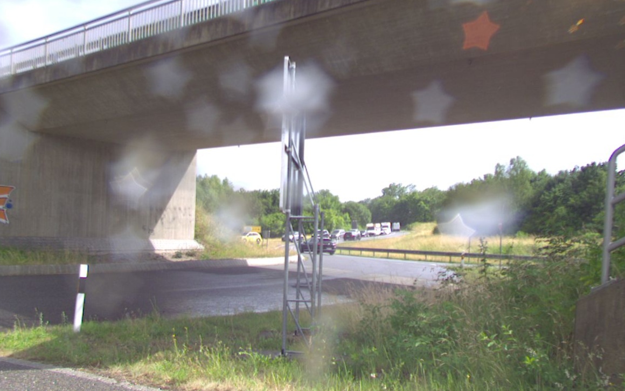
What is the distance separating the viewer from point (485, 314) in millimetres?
7003

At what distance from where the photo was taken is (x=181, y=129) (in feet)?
67.5

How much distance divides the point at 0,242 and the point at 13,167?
293 centimetres

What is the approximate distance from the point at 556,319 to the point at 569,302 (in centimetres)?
38

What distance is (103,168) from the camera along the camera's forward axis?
24292 millimetres

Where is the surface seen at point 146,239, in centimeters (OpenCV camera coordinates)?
(-833, 211, 2639)

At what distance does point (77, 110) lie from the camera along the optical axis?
18.8m

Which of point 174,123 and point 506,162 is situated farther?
point 506,162

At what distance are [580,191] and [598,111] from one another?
55292 mm

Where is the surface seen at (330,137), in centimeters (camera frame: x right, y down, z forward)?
(70, -236, 2277)

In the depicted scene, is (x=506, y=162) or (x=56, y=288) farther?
(x=506, y=162)

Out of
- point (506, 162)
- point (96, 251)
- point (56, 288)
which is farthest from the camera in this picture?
point (506, 162)

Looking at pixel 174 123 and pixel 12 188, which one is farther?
pixel 12 188

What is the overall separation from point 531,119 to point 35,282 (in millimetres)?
16302

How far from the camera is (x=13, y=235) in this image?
2064 centimetres

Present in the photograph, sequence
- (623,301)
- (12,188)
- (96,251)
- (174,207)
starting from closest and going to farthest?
1. (623,301)
2. (12,188)
3. (96,251)
4. (174,207)

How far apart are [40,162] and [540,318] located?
2096 cm

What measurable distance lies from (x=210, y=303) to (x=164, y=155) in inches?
673

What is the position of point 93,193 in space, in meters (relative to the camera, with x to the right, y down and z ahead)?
(-9.96, -0.07, 23.83)

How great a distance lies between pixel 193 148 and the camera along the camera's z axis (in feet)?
85.4

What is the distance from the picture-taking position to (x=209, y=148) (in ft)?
85.6

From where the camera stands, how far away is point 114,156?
978 inches

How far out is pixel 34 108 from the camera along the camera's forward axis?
19.5 m
